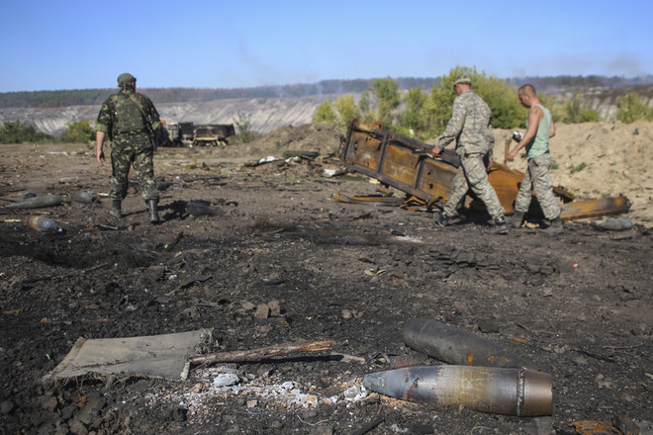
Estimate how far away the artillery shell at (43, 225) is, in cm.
550.8
